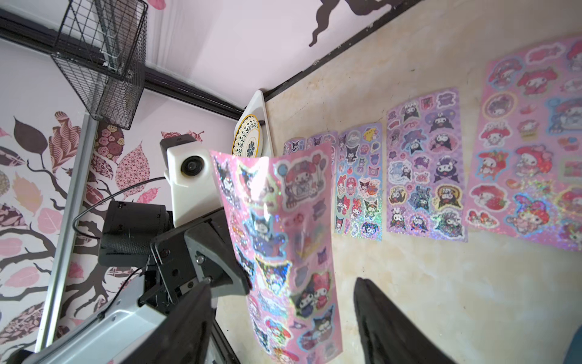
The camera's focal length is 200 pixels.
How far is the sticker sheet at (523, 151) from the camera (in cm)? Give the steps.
True size ≈ 17.1 cm
Edge pixels: (523, 50), (523, 237)
Size in pixels = 237 - 50 = 187 px
Depth = focal length · true size / size in pixels = 200 · 17.1 / 187 = 18.3 cm
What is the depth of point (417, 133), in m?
0.268
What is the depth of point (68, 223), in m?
0.543
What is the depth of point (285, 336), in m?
0.143
